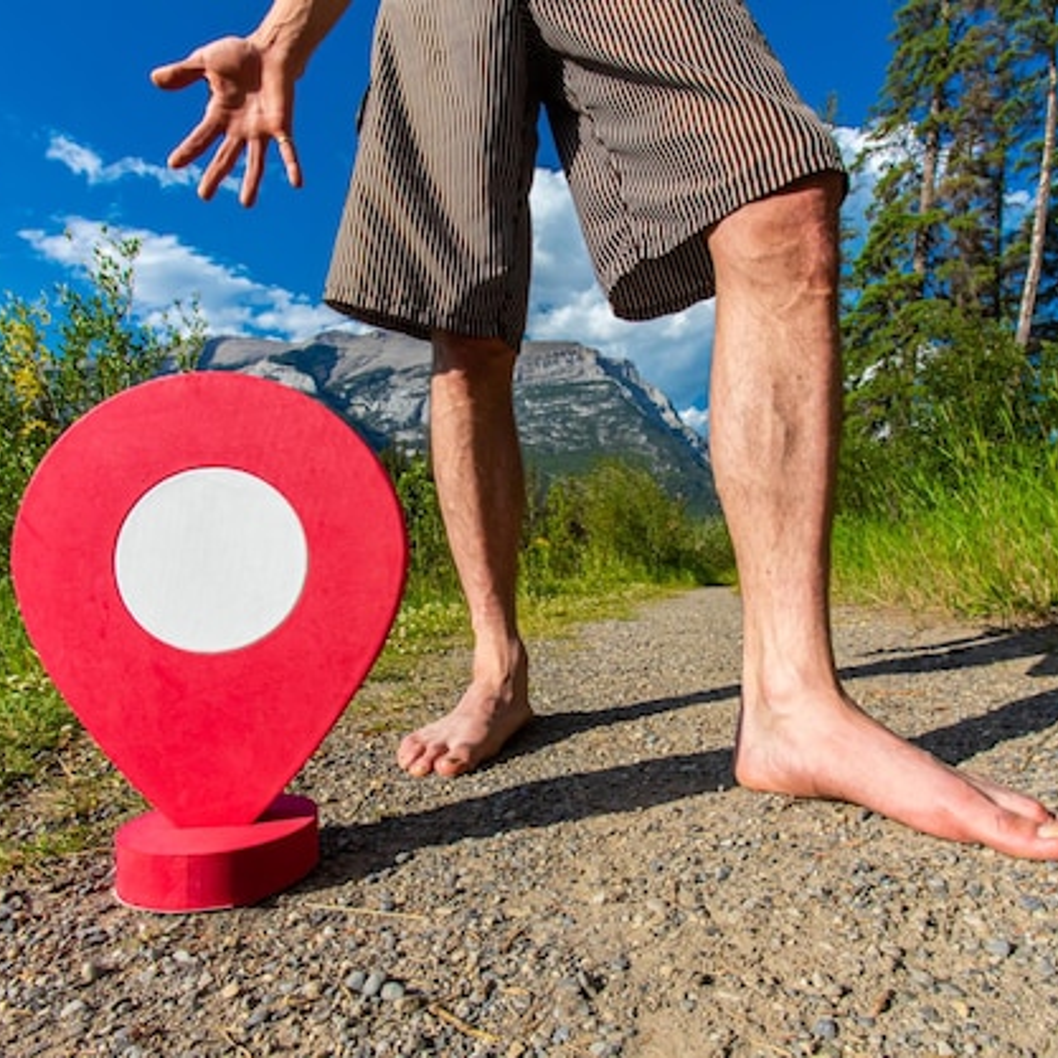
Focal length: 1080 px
width of the red map pin at pixel 209,617: 28.5 centimeters
depth to the red map pin at pixel 209,617: 82.7 centimeters
the red map pin at pixel 209,617 end-to-end length: 41.0 centimeters
